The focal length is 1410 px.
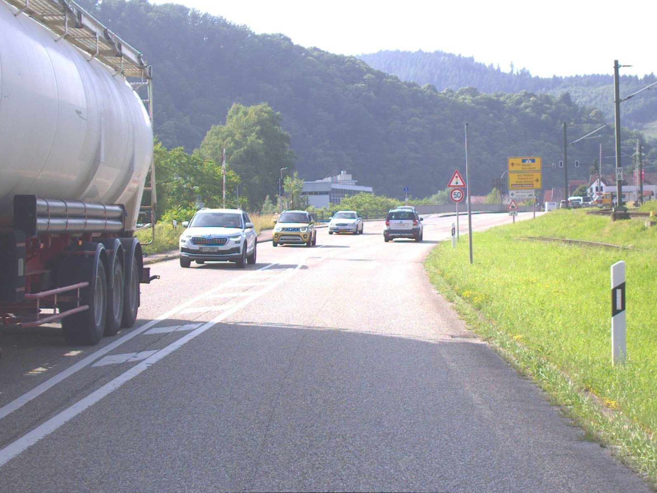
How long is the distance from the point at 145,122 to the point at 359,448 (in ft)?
34.6

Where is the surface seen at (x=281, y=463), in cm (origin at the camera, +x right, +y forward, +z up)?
(-29, 860, -131)

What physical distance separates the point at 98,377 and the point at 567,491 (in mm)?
6047

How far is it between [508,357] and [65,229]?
191 inches

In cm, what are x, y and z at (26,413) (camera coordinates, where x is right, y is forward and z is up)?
(-224, 1045, -123)

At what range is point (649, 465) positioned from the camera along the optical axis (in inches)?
327

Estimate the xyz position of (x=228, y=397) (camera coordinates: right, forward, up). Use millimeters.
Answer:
(-819, 11549, -1233)

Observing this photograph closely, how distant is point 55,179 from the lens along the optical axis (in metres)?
14.5

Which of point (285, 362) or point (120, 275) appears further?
point (120, 275)

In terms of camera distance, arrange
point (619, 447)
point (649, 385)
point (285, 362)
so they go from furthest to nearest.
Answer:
point (285, 362)
point (649, 385)
point (619, 447)

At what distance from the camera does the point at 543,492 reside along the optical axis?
7.69 meters

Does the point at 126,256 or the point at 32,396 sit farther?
the point at 126,256

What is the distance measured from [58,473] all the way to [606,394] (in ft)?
15.8

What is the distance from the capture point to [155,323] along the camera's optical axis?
736 inches

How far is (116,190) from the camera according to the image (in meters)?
18.6

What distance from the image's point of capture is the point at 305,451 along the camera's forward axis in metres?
9.06

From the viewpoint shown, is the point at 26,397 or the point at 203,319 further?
the point at 203,319

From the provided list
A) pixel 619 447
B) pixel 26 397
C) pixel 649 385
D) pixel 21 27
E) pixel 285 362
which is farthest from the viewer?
pixel 285 362

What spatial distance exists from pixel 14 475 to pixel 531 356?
750cm

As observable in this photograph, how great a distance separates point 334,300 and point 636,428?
1459 centimetres

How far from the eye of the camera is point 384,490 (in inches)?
306

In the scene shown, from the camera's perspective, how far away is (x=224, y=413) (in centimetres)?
1061

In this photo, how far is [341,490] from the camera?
7.75 m
